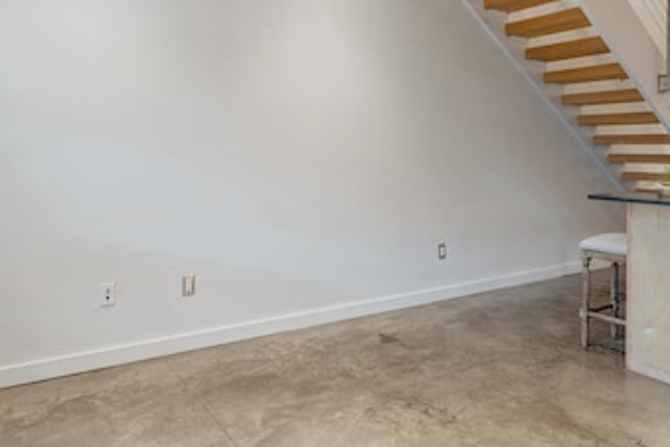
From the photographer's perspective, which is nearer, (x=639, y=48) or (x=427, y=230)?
(x=639, y=48)

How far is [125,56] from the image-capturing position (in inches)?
114

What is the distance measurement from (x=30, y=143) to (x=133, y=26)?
2.56 ft

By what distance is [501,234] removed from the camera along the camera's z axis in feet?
14.7

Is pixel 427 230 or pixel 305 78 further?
pixel 427 230

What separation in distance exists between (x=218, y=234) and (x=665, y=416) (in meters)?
2.43

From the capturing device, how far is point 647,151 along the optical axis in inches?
182

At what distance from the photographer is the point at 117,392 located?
279 centimetres

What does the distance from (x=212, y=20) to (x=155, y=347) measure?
186 centimetres

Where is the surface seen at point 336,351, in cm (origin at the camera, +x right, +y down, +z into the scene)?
(3, 71, 323)

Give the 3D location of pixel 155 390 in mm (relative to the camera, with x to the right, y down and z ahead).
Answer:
(-836, 769, 2796)

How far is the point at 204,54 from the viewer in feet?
10.2

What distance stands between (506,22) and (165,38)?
2.60 metres

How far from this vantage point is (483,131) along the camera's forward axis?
426 cm

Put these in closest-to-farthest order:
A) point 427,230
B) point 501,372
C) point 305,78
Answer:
point 501,372 < point 305,78 < point 427,230

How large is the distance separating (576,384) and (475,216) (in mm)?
1868

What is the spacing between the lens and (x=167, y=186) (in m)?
3.09

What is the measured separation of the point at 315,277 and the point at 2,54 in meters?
2.12

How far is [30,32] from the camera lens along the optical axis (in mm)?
2687

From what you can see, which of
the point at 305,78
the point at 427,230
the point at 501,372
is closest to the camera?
the point at 501,372

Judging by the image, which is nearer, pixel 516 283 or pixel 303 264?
pixel 303 264

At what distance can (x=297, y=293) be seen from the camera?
11.8 ft

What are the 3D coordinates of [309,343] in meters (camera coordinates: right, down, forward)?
(-0.13, 0.69, 3.36)
